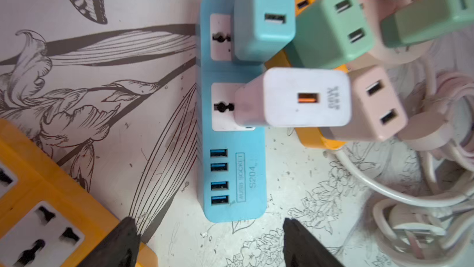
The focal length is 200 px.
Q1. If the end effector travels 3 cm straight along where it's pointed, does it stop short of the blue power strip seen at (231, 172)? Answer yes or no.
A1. yes

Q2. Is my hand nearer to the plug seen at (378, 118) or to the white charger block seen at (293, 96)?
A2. It's the white charger block.

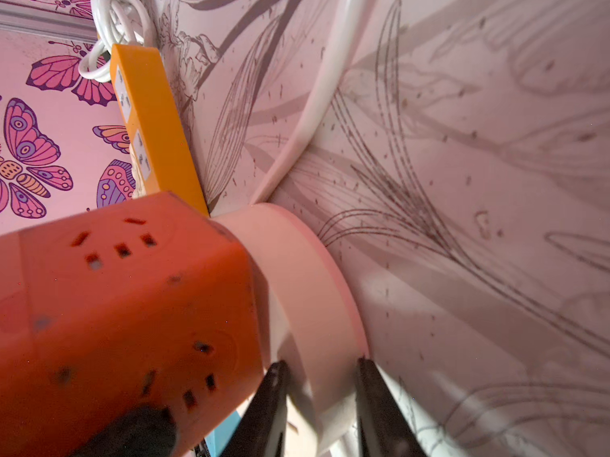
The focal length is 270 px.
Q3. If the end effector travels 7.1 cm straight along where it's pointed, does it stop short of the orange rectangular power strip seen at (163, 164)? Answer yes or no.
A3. yes

